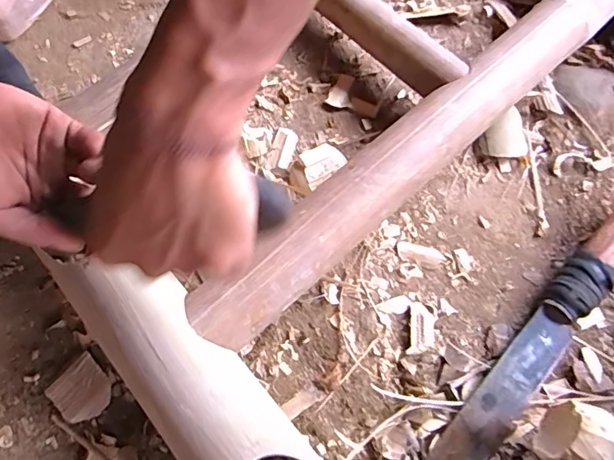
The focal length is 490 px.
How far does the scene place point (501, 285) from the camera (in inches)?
18.56

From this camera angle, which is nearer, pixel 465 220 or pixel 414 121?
pixel 414 121

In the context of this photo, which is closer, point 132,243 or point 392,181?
point 132,243

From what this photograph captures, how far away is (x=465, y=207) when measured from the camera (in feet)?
1.63

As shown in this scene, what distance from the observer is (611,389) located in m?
0.45

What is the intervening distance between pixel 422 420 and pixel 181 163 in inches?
12.65

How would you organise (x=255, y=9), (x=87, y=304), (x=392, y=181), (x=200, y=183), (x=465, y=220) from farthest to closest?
(x=465, y=220) > (x=392, y=181) > (x=87, y=304) > (x=200, y=183) > (x=255, y=9)

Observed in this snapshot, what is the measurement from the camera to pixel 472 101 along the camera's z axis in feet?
1.48

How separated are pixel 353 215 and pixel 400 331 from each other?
0.398ft

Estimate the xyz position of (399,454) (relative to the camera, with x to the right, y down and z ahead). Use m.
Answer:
(0.071, 0.178, 0.415)

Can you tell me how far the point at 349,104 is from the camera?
0.52 m

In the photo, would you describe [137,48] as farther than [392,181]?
Yes

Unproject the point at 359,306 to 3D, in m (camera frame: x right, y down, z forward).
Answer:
(0.043, 0.067, 0.448)

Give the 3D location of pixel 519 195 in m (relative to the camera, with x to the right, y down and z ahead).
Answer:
(0.202, -0.035, 0.508)

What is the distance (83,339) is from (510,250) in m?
0.40

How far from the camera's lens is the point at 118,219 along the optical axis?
8.93 inches

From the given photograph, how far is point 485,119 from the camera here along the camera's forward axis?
457 mm

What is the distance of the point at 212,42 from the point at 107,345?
9.73 inches

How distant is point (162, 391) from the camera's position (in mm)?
327

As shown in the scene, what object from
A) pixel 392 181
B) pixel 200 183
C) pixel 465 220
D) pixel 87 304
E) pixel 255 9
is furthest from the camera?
pixel 465 220

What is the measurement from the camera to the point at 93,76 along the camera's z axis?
50.8cm

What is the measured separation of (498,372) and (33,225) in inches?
14.97

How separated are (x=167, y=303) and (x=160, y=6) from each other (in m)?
0.39
